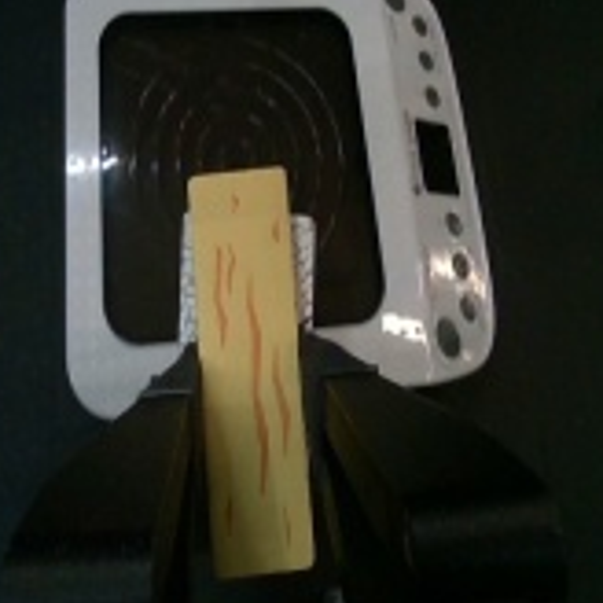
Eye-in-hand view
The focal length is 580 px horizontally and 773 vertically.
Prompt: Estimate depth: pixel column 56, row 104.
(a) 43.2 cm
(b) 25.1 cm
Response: b

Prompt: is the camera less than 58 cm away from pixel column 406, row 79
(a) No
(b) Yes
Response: b

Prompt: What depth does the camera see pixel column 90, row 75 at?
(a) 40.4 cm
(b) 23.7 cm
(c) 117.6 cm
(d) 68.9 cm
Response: b

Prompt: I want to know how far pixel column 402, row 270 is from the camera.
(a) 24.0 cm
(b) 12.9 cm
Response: a

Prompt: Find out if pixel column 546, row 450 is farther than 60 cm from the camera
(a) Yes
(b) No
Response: b

